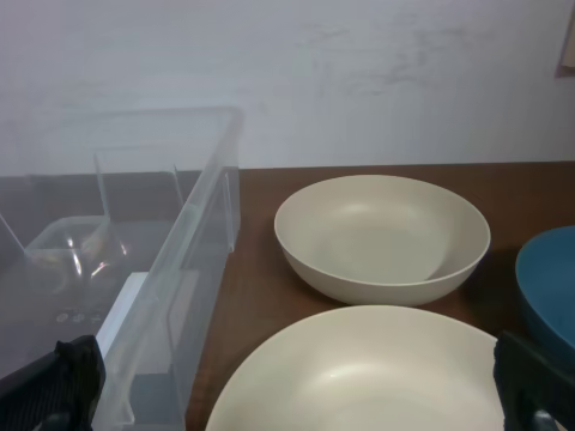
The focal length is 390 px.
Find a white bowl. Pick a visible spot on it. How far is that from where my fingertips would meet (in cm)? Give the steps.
Where the fingertips would meet: pixel (287, 356), depth ≈ 9.5 cm
White bowl: pixel (383, 237), depth ≈ 43.4 cm
Forward = object depth − fingertip depth = 43.4 − 9.5 = 33.9 cm
Right of the fingertips ≈ 10.6 cm
Down from the fingertips ≈ -0.8 cm
Straight-line distance = √(forward² + right² + down²) = √(33.9² + 10.6² + (-0.8)²) = 35.5 cm
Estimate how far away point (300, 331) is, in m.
0.27
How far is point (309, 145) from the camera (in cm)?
61.0
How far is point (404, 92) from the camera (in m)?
0.56
